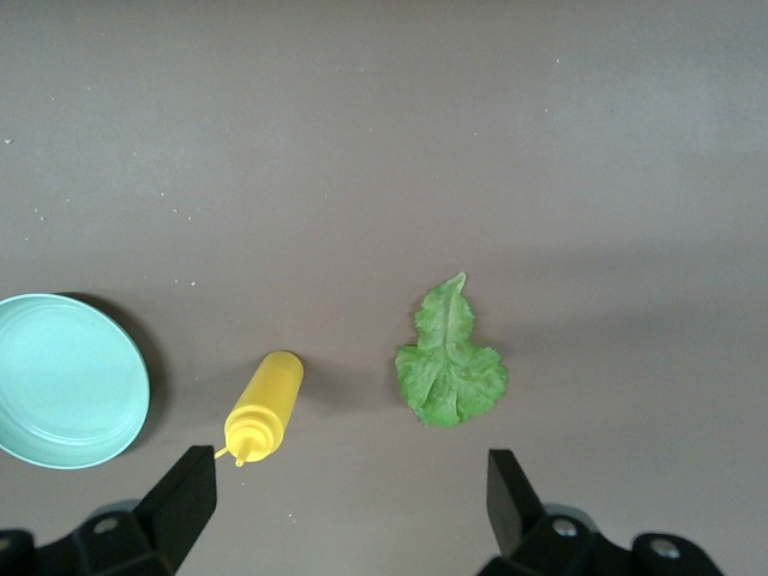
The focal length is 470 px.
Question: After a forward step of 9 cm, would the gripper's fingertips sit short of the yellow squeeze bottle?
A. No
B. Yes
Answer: B

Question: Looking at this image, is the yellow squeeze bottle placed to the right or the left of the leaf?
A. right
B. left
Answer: B

